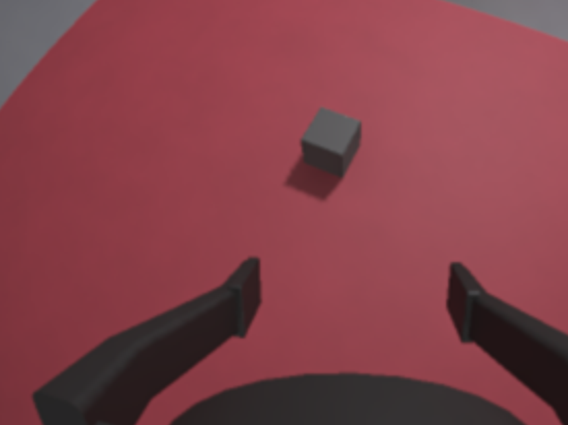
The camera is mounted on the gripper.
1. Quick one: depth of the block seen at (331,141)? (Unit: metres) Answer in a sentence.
The block seen at (331,141) lies at roughly 0.29 metres from the camera.
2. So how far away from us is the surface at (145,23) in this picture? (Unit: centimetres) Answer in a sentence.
The camera is separated from the surface at (145,23) by 42 centimetres.
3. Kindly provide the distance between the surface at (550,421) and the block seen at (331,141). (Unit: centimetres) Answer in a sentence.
In the real scene, the surface at (550,421) and the block seen at (331,141) are separated by 24 centimetres, point to point.
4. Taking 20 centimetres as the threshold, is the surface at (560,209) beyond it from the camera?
yes
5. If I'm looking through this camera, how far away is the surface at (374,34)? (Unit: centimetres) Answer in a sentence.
Along the camera's viewing axis, the surface at (374,34) is 38 centimetres out.
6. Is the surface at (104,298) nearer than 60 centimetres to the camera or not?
yes
